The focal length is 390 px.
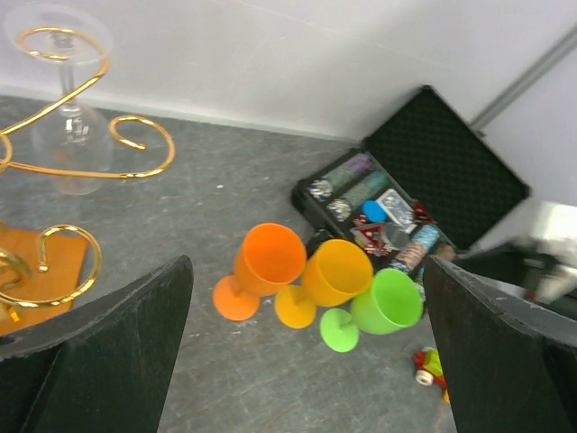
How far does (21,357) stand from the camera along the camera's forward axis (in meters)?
0.064

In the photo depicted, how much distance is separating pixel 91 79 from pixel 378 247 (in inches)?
21.35

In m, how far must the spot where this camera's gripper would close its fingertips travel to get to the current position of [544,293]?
0.261

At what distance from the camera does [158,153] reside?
0.693m

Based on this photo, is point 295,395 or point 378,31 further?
point 378,31

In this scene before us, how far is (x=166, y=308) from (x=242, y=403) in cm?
47.7

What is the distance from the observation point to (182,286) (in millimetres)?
138

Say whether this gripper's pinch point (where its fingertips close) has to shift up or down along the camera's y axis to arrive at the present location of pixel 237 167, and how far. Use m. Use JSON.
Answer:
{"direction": "up", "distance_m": 0.112}

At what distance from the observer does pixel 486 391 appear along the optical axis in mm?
93

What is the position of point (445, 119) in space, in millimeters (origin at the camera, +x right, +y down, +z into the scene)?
(340, -210, 819)

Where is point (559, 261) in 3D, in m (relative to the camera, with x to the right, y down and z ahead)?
(0.199, 0.033, 0.271)

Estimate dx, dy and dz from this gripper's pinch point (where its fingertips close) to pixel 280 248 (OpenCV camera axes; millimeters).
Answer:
(-18, 24, 381)

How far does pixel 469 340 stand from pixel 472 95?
0.948 metres

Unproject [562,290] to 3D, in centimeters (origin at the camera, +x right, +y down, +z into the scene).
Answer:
(23.1, 6.2, 31.1)

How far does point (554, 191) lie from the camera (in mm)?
810

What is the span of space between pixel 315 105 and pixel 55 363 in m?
0.818

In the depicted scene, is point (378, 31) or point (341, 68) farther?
point (341, 68)

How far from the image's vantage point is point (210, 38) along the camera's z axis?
25.83 inches

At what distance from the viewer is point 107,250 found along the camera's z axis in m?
0.575

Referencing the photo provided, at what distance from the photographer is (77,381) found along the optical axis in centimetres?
7.8

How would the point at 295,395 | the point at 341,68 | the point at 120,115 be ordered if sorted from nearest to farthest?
the point at 295,395
the point at 120,115
the point at 341,68

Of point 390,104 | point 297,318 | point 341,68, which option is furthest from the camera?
point 390,104

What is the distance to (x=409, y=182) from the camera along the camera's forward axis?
0.830 meters

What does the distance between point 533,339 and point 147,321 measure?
0.094 m

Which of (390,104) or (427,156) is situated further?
(390,104)

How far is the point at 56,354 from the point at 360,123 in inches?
35.69

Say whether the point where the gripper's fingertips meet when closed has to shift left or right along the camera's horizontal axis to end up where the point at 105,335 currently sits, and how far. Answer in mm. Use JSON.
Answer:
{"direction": "left", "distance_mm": 48}
